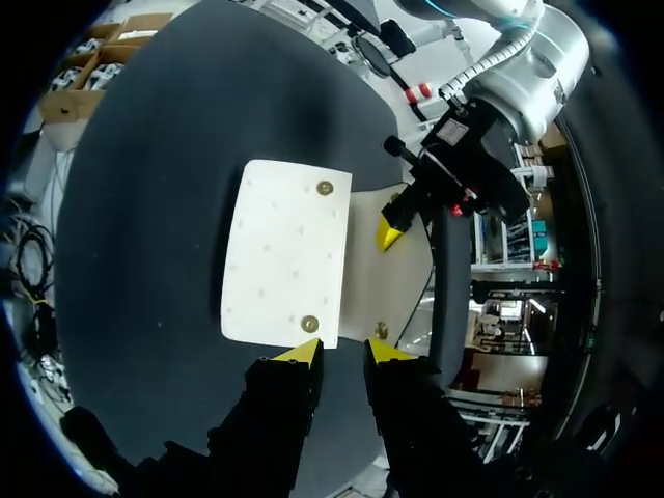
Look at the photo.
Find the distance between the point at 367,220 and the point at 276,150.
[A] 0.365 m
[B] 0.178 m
[B] 0.178 m
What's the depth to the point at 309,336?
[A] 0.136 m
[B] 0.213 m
[B] 0.213 m
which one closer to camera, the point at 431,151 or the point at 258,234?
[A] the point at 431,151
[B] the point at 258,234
[A] the point at 431,151
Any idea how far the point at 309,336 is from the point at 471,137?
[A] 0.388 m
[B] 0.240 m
[B] 0.240 m
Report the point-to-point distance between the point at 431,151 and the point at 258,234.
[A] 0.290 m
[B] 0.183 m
[B] 0.183 m
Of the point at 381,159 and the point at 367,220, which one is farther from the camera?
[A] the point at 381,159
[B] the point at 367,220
[A] the point at 381,159
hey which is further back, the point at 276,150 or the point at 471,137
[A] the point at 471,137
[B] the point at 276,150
[B] the point at 276,150
